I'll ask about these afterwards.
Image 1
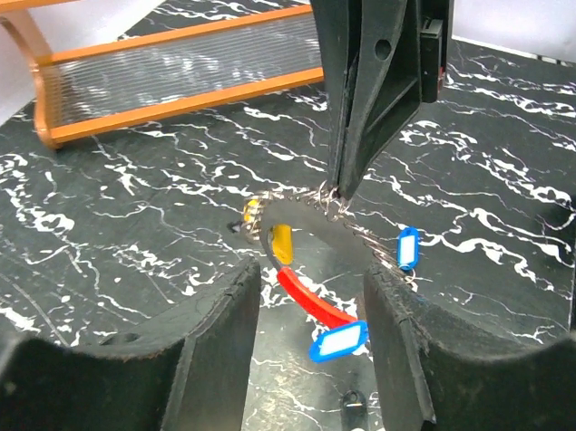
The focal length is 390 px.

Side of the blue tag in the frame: right.
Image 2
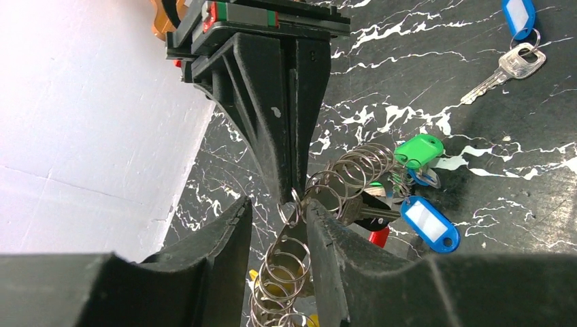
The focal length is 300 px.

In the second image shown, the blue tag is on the right.
